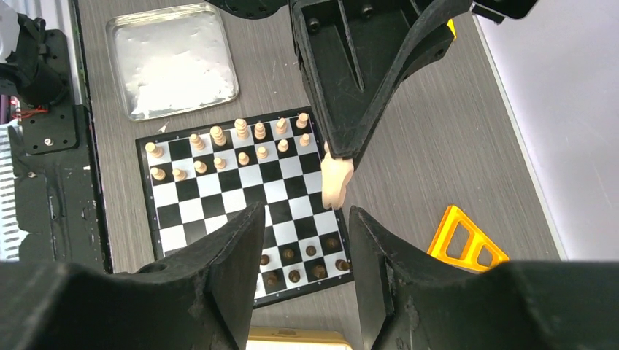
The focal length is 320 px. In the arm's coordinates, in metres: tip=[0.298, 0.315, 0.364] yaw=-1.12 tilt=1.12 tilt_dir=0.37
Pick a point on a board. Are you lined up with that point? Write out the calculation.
Board: pixel (219, 204)
Going straight down, the gripper lands at: (274, 237)
Gap right in the image ≈ -0.084 m
Gap up in the image ≈ 0.047 m
Image right, in the arm's axes = (cos(yaw), sin(yaw)) = (cos(-1.12), sin(-1.12)) = (0.436, -0.900)
Image up, in the arm's axes = (-sin(yaw), cos(yaw)) = (0.900, 0.436)
Move = gap right * image right + gap up * image up = -0.084 * (0.436, -0.900) + 0.047 * (0.900, 0.436) = (0.006, 0.096) m
New position = tip + move = (0.298, 0.315) + (0.006, 0.096) = (0.304, 0.411) m
Length of the move = sqrt(0.006^2 + 0.096^2) = 0.096 m
Lined up (within 0.02 m)? 0.096 >= 0.02, so no
